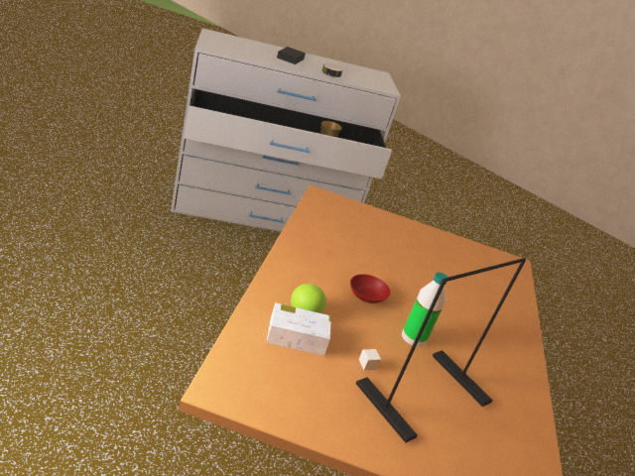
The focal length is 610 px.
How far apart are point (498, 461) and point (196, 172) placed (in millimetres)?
1891

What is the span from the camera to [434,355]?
138.2 centimetres

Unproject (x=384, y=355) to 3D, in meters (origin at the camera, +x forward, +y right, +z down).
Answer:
(1.349, 0.149, 0.262)

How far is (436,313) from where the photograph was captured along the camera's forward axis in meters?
1.355

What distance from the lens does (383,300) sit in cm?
148.4

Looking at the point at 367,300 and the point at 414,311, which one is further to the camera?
the point at 367,300

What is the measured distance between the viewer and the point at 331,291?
4.922ft

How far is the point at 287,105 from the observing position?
2540 mm

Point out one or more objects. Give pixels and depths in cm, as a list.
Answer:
- box [300,329]: 127.1 cm
- bowl [369,289]: 154.1 cm
- block [369,359]: 127.7 cm
- bottle [422,310]: 135.6 cm

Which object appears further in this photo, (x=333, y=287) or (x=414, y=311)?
(x=333, y=287)

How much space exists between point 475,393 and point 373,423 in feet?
0.878

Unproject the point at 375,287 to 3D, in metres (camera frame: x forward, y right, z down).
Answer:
(1.543, 0.148, 0.125)

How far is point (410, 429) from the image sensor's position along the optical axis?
1.168m

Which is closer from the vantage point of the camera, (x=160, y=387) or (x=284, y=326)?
(x=284, y=326)

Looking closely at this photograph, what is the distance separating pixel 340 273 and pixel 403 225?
1.284 ft

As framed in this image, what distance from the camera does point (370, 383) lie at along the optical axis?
4.091ft

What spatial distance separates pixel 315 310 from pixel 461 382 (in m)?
0.357

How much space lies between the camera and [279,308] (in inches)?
51.59
